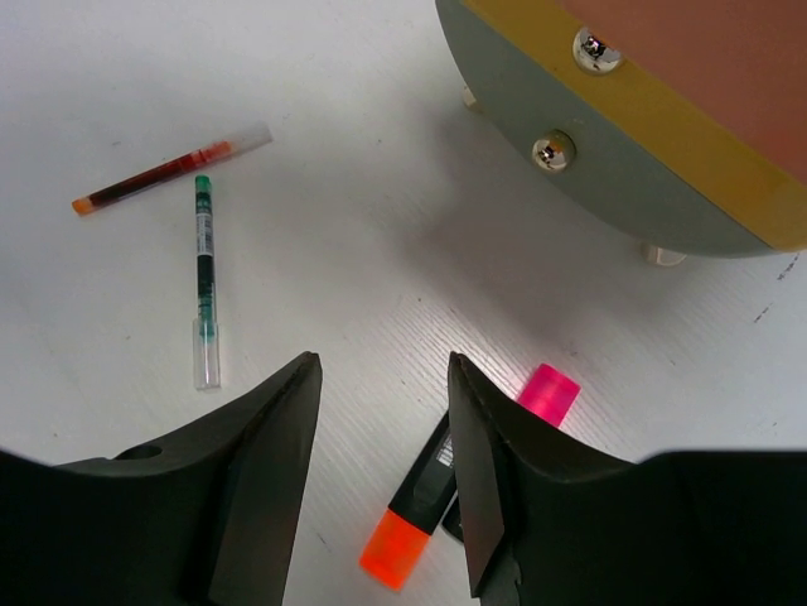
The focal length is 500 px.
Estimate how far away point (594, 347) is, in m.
0.290
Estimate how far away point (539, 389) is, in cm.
27.3
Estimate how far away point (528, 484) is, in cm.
6.2
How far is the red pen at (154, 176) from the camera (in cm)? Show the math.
True size ≈ 14.1 cm
Opposite edges: (74, 209), (268, 131)
Size in the image = √((268 - 74)² + (209 - 131)²) = 209 px
Distance from the camera = focal length × true size / size in the image = 500 × 14.1 / 209 = 33.7 cm
